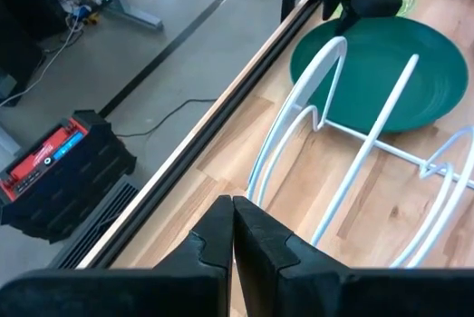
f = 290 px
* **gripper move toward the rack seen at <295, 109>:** Right by 57mm, up by 13mm, forward by 125mm
